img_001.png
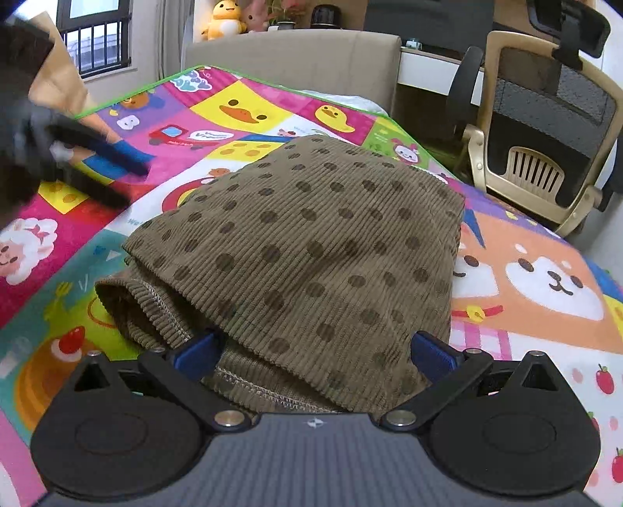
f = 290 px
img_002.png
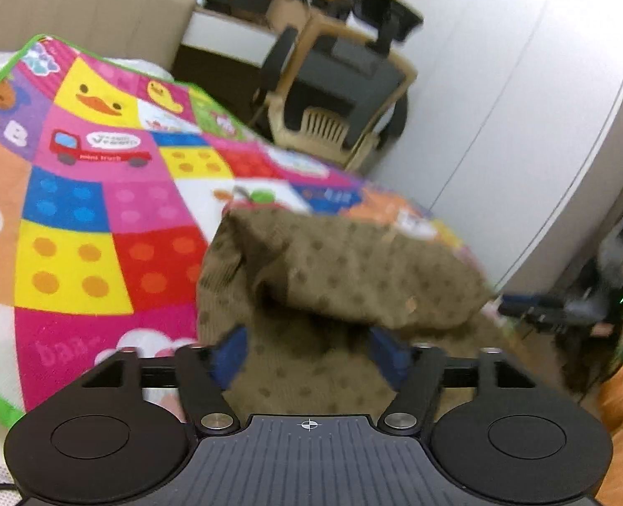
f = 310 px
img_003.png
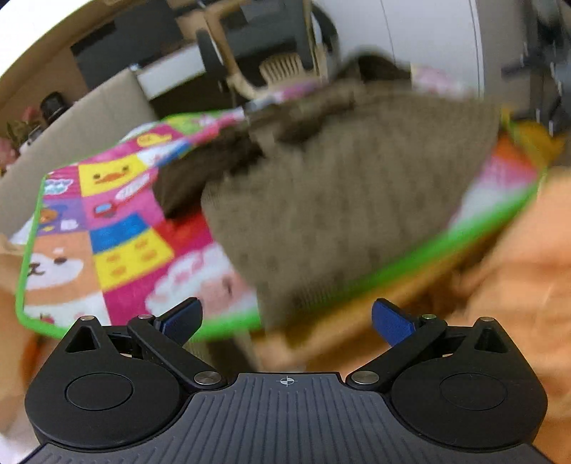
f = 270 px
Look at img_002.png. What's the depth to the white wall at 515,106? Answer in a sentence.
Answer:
The camera sees the white wall at 515,106 at a depth of 73.9 centimetres.
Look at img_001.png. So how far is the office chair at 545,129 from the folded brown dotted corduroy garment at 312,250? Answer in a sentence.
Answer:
The actual distance between the office chair at 545,129 and the folded brown dotted corduroy garment at 312,250 is close to 87.2 centimetres.
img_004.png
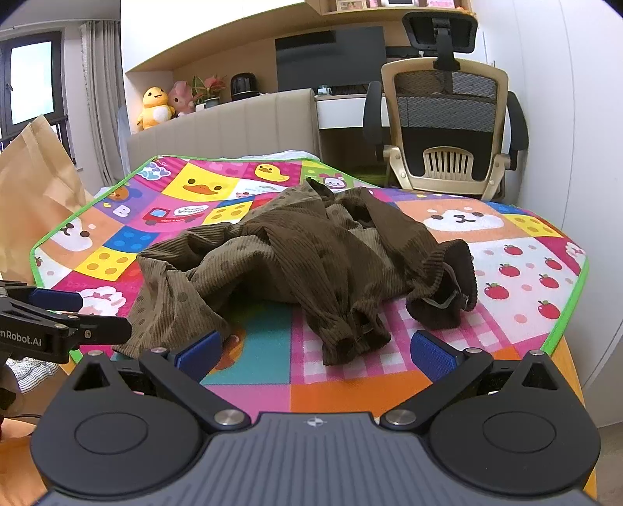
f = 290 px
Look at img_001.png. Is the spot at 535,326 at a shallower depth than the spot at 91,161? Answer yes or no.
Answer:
yes
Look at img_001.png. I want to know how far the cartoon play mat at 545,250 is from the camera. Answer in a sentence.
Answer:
The photo places the cartoon play mat at 545,250 at a depth of 28.3 centimetres.
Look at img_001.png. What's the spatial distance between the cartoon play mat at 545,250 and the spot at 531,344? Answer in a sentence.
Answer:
The distance from the cartoon play mat at 545,250 to the spot at 531,344 is 18.2 centimetres.
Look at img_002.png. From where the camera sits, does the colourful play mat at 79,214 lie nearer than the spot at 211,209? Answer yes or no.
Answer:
yes
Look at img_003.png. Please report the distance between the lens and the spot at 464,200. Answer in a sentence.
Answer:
The camera is separated from the spot at 464,200 by 19.8 centimetres.
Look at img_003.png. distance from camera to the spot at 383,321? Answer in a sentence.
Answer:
The spot at 383,321 lies at roughly 11.9 centimetres from the camera.
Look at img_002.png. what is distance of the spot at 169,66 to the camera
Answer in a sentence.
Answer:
The range from the camera to the spot at 169,66 is 99.0 centimetres.
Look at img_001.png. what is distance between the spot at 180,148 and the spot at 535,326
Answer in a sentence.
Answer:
The real-world distance between the spot at 180,148 and the spot at 535,326 is approximately 53.8 centimetres.
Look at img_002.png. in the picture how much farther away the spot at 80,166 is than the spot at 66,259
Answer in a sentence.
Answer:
Relative to the spot at 66,259, the spot at 80,166 is further back by 9.6 centimetres.
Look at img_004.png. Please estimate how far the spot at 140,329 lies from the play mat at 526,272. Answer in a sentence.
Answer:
The play mat at 526,272 lies at a distance from the spot at 140,329 of about 42.1 centimetres.
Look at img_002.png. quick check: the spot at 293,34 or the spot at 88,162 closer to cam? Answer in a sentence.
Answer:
In the depth comparison of the spot at 293,34 and the spot at 88,162, the closer one is the spot at 88,162.
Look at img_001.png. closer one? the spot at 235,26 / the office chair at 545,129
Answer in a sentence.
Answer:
Comparing how far the spot at 235,26 and the office chair at 545,129 are from the camera, the nearer is the office chair at 545,129.
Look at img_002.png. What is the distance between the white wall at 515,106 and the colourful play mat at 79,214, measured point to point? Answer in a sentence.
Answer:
The distance separating the white wall at 515,106 and the colourful play mat at 79,214 is roughly 107.6 centimetres.
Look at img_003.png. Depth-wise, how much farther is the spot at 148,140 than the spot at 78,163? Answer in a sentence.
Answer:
How much farther the spot at 148,140 is than the spot at 78,163 from the camera: 19.8 centimetres.
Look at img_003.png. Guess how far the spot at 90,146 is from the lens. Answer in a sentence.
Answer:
The distance from the camera to the spot at 90,146 is 100.6 centimetres.
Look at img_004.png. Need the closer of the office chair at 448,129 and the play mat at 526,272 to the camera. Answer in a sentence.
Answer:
In the comparison between the office chair at 448,129 and the play mat at 526,272, the closer to the camera is the play mat.
